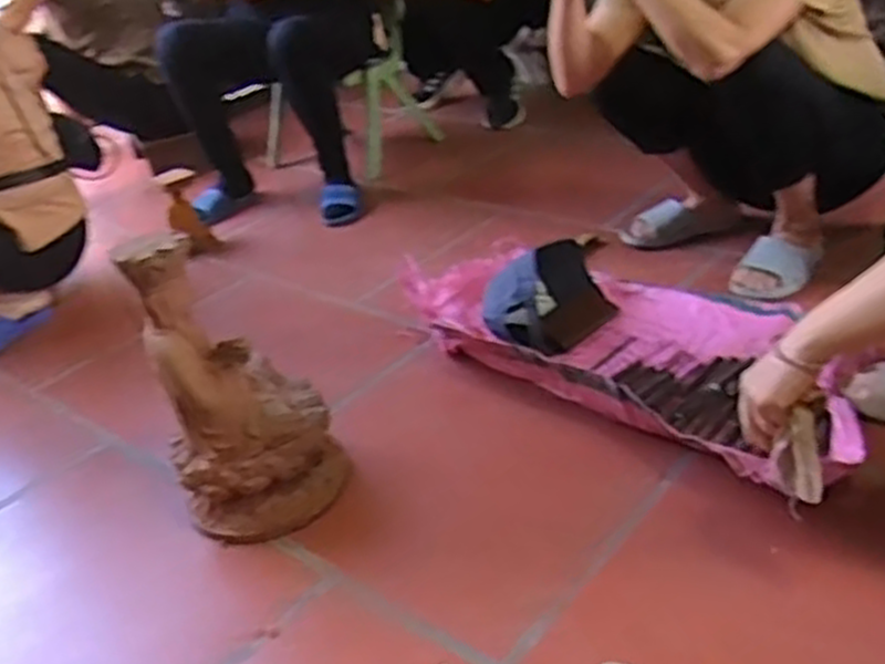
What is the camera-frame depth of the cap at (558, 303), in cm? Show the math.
Edge pixels: (485, 324), (597, 285)
Physical size parallel to the image plane ≈ 20.4 cm
Apparent size = √((597 - 485)² + (324 - 285)²) = 119 px
Focal length ≈ 880 px
Depth = focal length · physical size / apparent size = 880 · 20.4 / 119 = 150.9 cm
